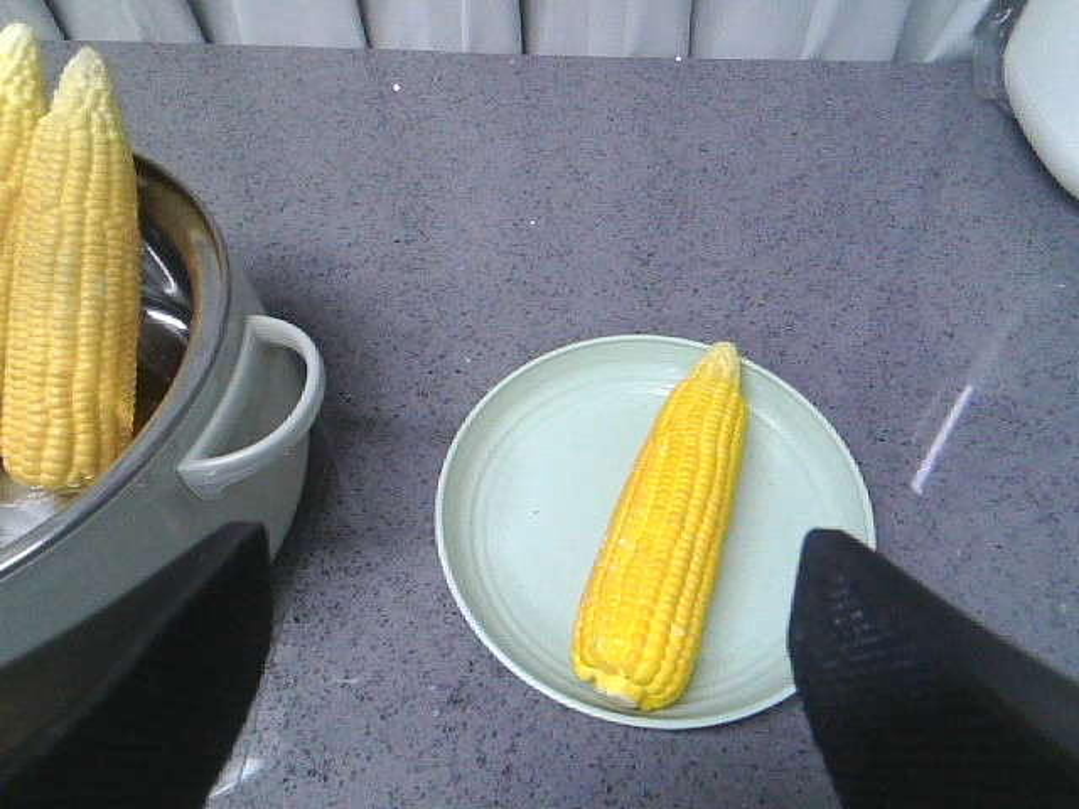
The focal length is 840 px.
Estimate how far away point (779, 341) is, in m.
0.47
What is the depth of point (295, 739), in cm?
34.8
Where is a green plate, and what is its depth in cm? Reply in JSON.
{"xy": [536, 464], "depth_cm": 41.5}
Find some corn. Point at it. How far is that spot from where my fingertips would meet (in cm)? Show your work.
Where the fingertips would meet: pixel (548, 585), depth: about 12.0 cm
Corn: pixel (638, 631), depth: about 32.4 cm
Forward = object depth - fingertip depth = 32.4 - 12.0 = 20.4 cm
Right of the fingertips: about 3.5 cm
Down from the fingertips: about 6.9 cm
Straight-line distance = sqrt(forward^2 + right^2 + down^2) = sqrt(20.4^2 + 3.5^2 + 6.9^2) = 21.8 cm
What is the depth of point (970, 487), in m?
0.41
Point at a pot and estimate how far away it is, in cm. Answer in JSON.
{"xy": [214, 459], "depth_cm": 28.9}
